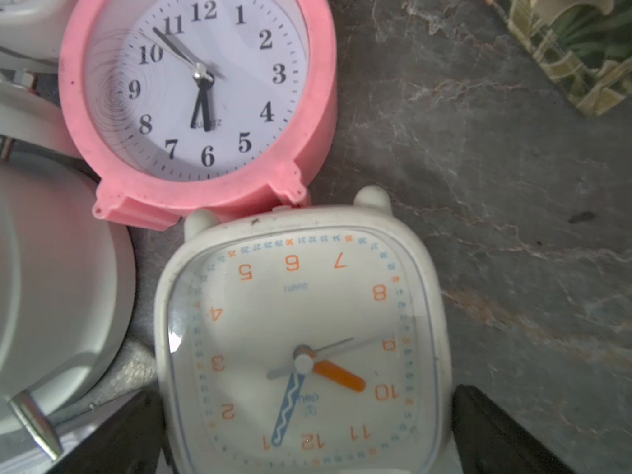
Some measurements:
* **gripper approach offset of the pink clock located at 199,50:** 7.8 cm
* **lateral move to align with the alarm clock located at 304,355:** left: 0.1 cm
* **claw alignment to the pink clock located at 199,50:** left: 4.5 cm, then up: 9.4 cm
* **Gripper-view vertical move to the alarm clock located at 304,355:** up
